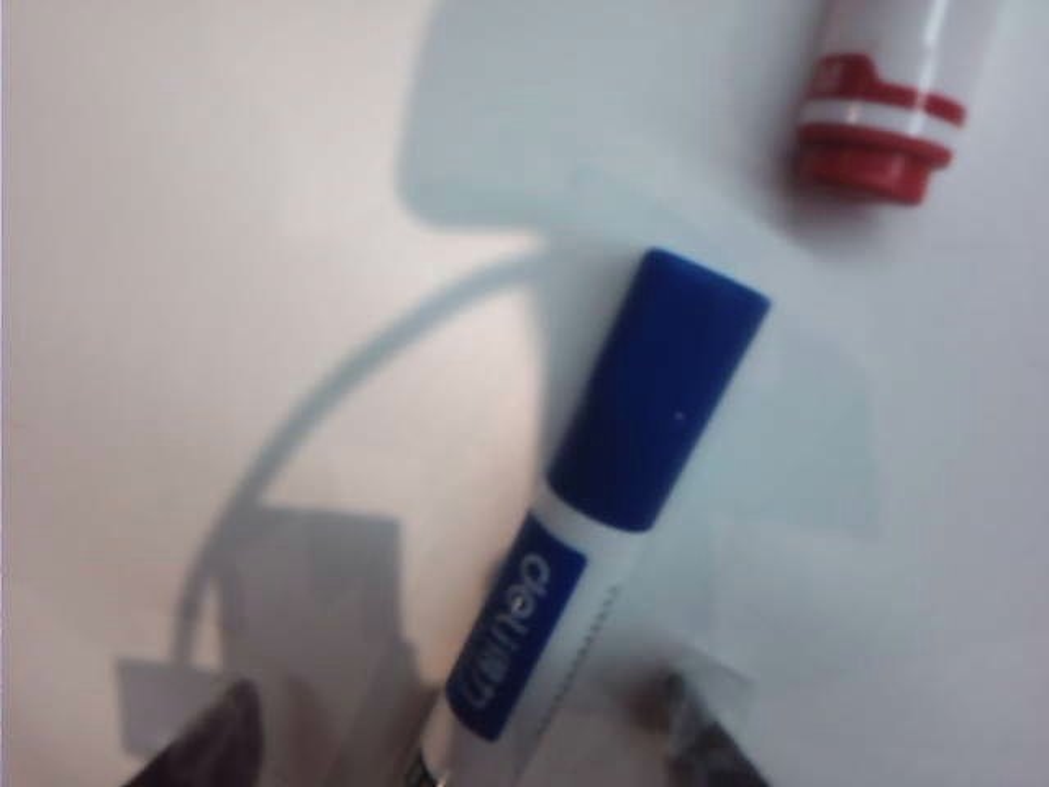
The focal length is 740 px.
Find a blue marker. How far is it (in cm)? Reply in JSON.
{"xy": [685, 323], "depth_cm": 8.1}
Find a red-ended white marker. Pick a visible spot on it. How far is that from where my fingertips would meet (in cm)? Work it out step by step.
Where the fingertips would meet: at (464, 681), depth ~ 9.6 cm
Red-ended white marker: at (897, 66), depth ~ 7.2 cm
Forward = object depth - fingertip depth = 7.2 - 9.6 = -2.4 cm
Right of the fingertips ~ 4.4 cm
Down from the fingertips ~ -6.8 cm
Total distance = sqrt(forward**2 + right**2 + down**2) = sqrt((-2.4)**2 + 4.4**2 + (-6.8)**2) = 8.4 cm
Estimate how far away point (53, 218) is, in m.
0.107
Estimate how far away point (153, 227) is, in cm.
10.4
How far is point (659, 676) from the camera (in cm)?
10.4
